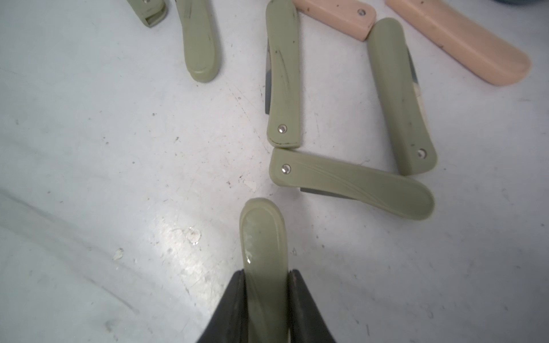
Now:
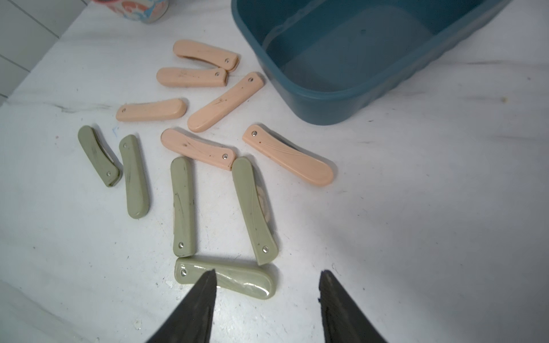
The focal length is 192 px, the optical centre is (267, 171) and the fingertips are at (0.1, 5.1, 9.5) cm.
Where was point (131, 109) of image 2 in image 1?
out of view
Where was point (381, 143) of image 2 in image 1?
out of view
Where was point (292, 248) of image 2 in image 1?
[447, 162]
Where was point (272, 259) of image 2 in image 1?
[427, 169]
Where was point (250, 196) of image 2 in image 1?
[403, 76]
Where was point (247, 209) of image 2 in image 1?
[399, 93]
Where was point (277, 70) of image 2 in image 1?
out of view
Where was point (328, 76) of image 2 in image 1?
out of view
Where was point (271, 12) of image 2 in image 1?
out of view
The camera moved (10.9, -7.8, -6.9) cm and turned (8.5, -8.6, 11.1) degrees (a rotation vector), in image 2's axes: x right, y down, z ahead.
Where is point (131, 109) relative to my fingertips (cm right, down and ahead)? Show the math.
In image 1: out of view, so can't triangulate
Depth ≈ 25.0 cm
Right of the camera ≈ -17.6 cm
Down from the camera ≈ -7.5 cm
Offset = (right, down, depth) − fingertips = (-17.6, -7.5, 25.0) − (0.1, 5.1, 9.5) = (-17.7, -12.6, 15.5) cm
Would closing now pinch that exact spot? no
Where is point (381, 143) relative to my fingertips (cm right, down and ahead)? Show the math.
In image 1: out of view, so can't triangulate
Depth ≈ 18.0 cm
Right of the camera = (x − centre x) × depth / focal length = (381 − 267) × 18.0 / 192 = 10.7 cm
Down from the camera = (y − centre y) × depth / focal length = (143 − 171) × 18.0 / 192 = -2.6 cm
Offset = (right, down, depth) − fingertips = (10.7, -2.6, 18.0) − (0.1, 5.1, 9.5) = (10.6, -7.7, 8.5) cm
Would closing now pinch that exact spot? no
